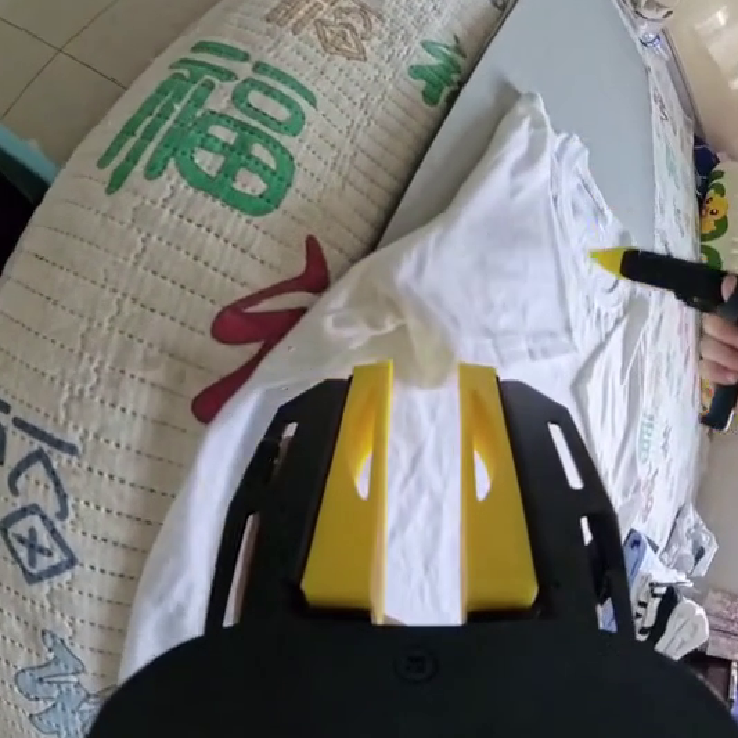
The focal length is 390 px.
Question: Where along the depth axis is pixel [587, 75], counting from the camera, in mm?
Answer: 479 millimeters

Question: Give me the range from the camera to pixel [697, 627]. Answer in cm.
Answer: 43.8 centimeters

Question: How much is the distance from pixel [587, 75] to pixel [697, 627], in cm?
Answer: 101.4 centimeters

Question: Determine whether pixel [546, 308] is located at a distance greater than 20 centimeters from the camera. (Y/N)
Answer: Y

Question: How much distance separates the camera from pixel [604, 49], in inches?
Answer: 22.3 inches

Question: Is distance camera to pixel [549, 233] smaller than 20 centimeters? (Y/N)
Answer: N

